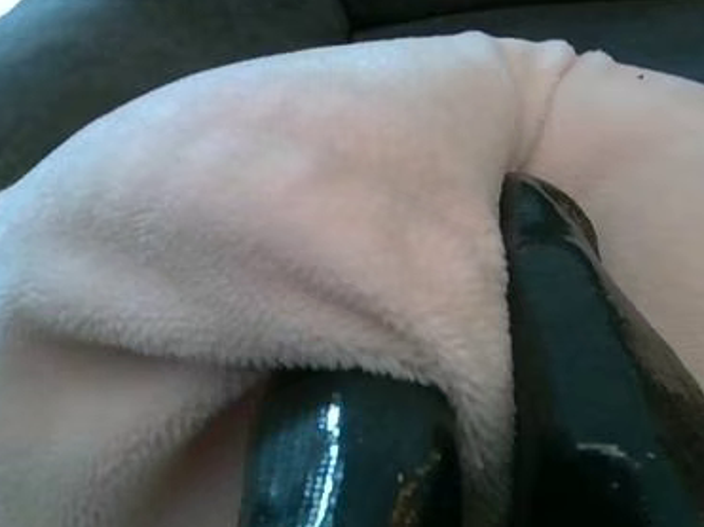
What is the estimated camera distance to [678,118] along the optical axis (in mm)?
102

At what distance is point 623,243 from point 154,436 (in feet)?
0.193

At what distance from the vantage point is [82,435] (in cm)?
6.8

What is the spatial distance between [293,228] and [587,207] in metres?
0.049

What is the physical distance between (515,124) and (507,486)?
0.055 m

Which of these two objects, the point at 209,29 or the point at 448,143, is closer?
the point at 448,143

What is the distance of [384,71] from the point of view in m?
0.087

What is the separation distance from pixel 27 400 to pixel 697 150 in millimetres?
84

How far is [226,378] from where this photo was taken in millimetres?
63

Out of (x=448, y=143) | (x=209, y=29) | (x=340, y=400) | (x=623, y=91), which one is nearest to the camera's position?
(x=340, y=400)

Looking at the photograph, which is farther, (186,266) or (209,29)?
(209,29)

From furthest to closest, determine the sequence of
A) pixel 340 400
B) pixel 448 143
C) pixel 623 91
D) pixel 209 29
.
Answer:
pixel 209 29 → pixel 623 91 → pixel 448 143 → pixel 340 400

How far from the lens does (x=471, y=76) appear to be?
9.7 cm

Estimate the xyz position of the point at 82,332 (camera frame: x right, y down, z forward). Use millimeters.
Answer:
(-24, 6, 68)

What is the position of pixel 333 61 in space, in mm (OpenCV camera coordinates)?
(-2, -23, 87)

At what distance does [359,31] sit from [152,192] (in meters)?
0.761

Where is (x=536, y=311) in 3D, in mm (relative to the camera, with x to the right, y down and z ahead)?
(15, 4, 62)

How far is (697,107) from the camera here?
0.104 metres

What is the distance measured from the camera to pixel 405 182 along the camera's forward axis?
0.069 m

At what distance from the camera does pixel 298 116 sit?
7.3 centimetres

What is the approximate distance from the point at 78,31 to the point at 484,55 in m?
0.539

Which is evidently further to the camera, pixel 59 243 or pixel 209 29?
pixel 209 29

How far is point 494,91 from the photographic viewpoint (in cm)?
9.9
